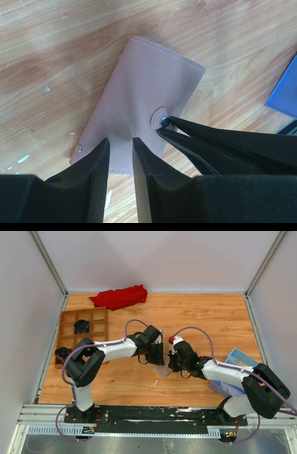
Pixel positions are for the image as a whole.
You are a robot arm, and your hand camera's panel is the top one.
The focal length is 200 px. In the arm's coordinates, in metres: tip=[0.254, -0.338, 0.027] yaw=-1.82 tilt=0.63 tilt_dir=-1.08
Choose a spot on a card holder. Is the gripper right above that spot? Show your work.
Card holder: pixel (152, 88)
Where the gripper would land: (115, 134)
Gap right in the image ≈ 0.028 m
Gap up in the image ≈ 0.034 m
Image right, in the arm's axes = (cos(yaw), sin(yaw)) = (cos(-1.82), sin(-1.82)) = (-0.247, -0.969)
Image up, in the arm's axes = (-sin(yaw), cos(yaw)) = (0.969, -0.247)
Move = gap right × image right + gap up × image up = 0.028 × (-0.247, -0.969) + 0.034 × (0.969, -0.247) = (0.026, -0.036) m
New position = tip + move = (0.254, -0.338) + (0.026, -0.036) = (0.280, -0.374) m
Length of the move = √(0.026² + (-0.036)²) = 0.044 m
Lined up (within 0.02 m)? 0.044 ≥ 0.02, so no
